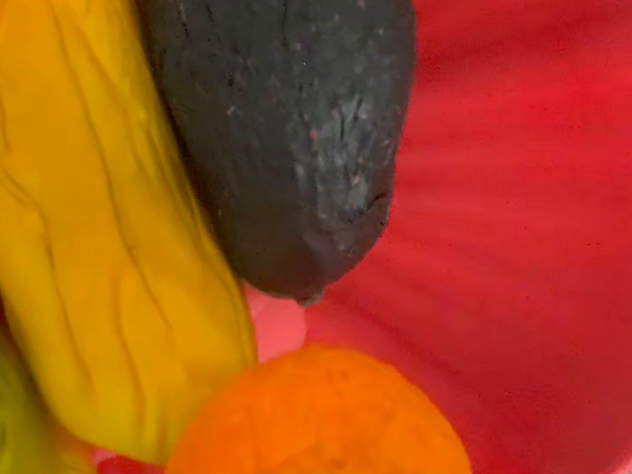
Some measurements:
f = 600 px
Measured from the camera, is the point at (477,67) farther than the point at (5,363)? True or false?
True.
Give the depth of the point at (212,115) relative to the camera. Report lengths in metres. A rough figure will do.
0.11 m.
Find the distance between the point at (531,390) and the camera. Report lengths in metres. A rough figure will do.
0.14 m.
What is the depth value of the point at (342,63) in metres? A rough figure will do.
0.10 m.
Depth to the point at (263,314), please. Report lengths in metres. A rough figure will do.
0.15 m.
